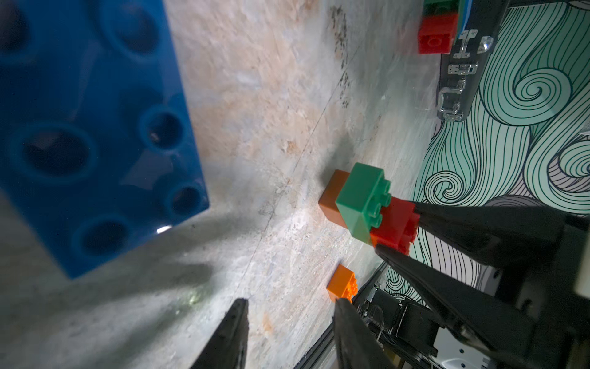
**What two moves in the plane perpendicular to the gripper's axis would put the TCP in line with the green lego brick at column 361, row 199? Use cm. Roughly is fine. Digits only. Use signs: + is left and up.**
(-4, 2)

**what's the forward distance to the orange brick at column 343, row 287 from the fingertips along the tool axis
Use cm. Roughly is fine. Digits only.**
10

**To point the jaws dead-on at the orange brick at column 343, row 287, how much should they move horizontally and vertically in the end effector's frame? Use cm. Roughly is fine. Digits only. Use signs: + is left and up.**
(-6, -11)

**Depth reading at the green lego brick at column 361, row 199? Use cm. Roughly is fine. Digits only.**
13

